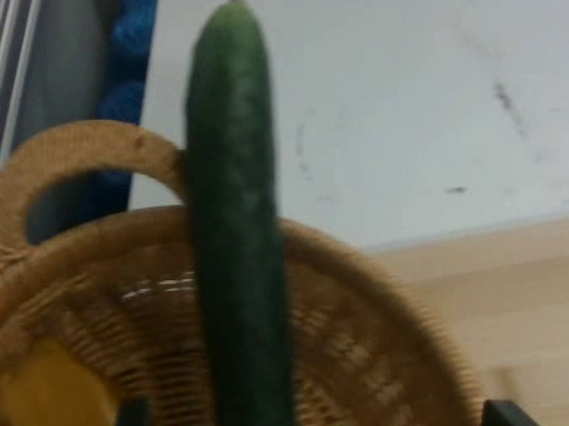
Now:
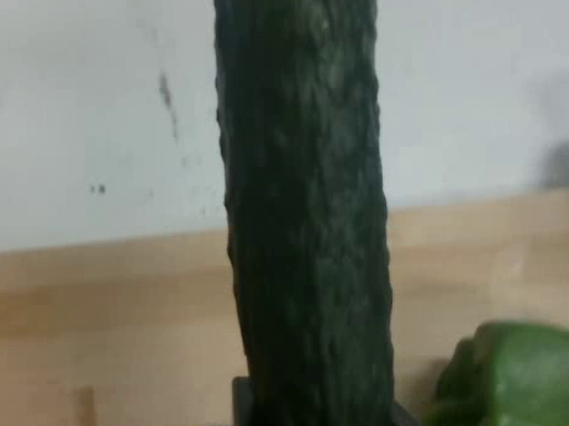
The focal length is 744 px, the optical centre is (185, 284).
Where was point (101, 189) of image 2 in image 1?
[459, 190]
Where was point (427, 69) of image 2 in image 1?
out of view
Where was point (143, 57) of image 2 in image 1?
[474, 70]
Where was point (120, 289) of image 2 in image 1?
[512, 273]
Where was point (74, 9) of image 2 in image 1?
[397, 38]
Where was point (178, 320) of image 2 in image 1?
out of view
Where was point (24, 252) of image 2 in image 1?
[408, 249]
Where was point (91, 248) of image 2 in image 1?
[475, 239]
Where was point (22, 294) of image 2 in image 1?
[415, 286]
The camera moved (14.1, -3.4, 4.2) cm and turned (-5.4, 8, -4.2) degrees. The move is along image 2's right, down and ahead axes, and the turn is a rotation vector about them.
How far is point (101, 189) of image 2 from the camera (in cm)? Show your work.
In image 1: (459, 190)
Lens distortion: small
Corrected for the turn = (459, 190) rotated by (5.4, -8, 4.2) degrees = (358, 139)
Disparity in x = 358 - 101 = 257 px
Pixels from centre = 358 - 185 = 173 px
Depth = (focal length * move right - pixels from centre * move ahead) / disparity = (744 * 14.1 - 173 * 4.2) / 257 = (10490.4 - 726.6) / 257 = 9763.8 / 257 = 38.0 cm
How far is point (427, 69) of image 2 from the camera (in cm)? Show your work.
In image 1: out of view, so can't triangulate
Depth: about 39.2 cm
